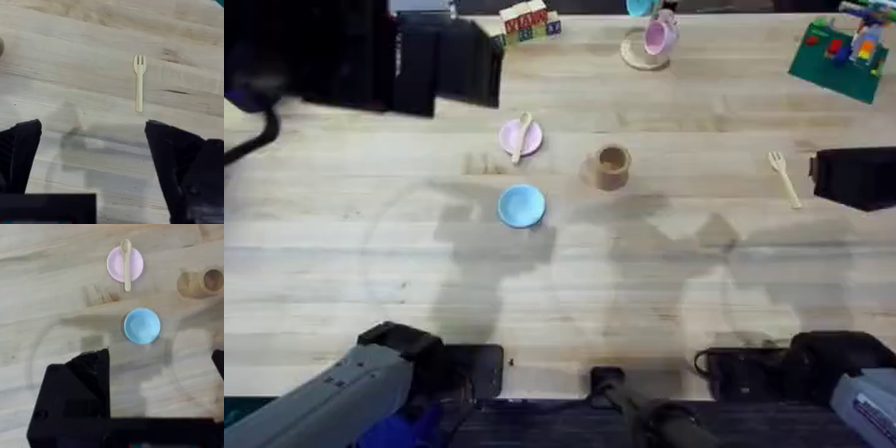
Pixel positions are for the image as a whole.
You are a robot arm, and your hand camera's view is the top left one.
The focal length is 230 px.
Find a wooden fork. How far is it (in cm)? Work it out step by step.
Pixel: (139, 81)
Edge pixels: (139, 55), (139, 112)
Size in the image = 112 - 55 = 57 px
True size ~ 11.3 cm
Depth = focal length * true size / size in the image = 230 * 11.3 / 57 = 45.6 cm
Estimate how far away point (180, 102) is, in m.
0.46
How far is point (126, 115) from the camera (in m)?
0.45
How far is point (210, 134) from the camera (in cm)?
45.6
